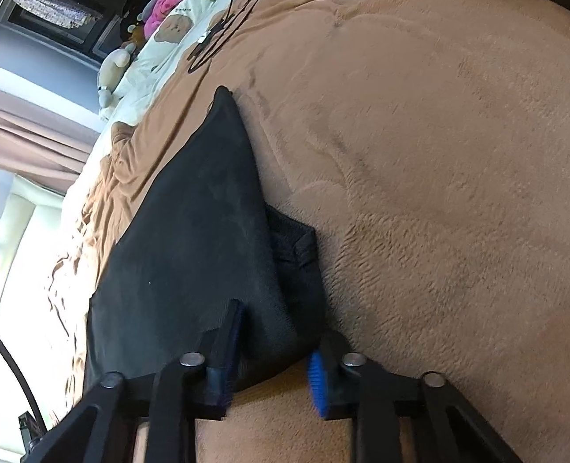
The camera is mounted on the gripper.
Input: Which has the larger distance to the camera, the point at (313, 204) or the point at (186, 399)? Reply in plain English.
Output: The point at (313, 204), I'd say.
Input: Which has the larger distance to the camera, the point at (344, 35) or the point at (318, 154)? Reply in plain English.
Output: The point at (344, 35), I'd say.
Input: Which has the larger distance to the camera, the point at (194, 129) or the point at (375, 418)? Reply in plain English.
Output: The point at (194, 129), I'd say.
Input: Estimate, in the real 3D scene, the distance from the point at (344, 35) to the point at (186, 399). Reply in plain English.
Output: roughly 25.8 cm
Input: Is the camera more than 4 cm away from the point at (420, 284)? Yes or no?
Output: Yes.
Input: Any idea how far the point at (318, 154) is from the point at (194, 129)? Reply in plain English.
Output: 27.5 cm
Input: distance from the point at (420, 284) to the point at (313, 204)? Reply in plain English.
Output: Approximately 7.0 cm.
